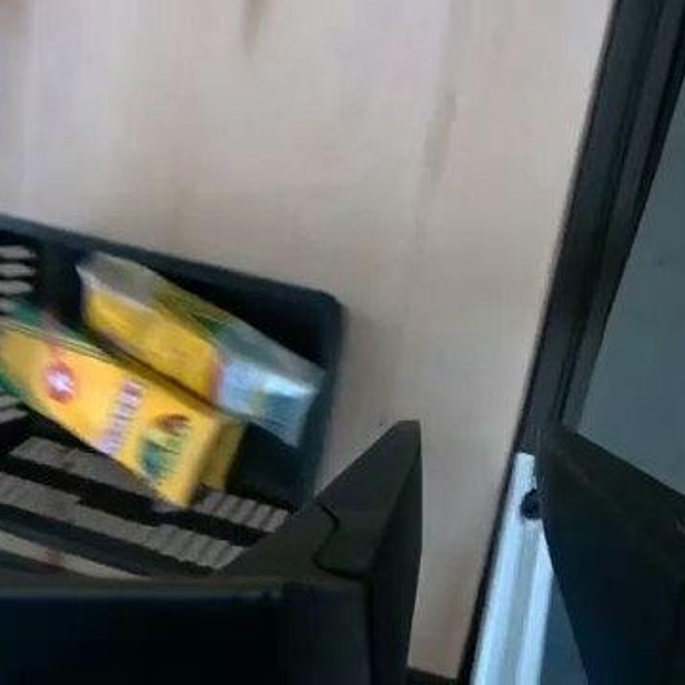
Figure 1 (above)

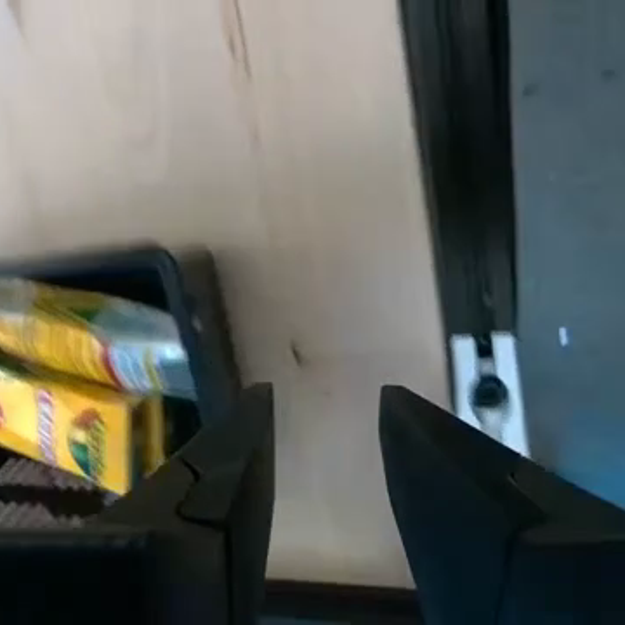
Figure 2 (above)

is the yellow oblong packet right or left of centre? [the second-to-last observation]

left

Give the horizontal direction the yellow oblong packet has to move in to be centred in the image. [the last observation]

right

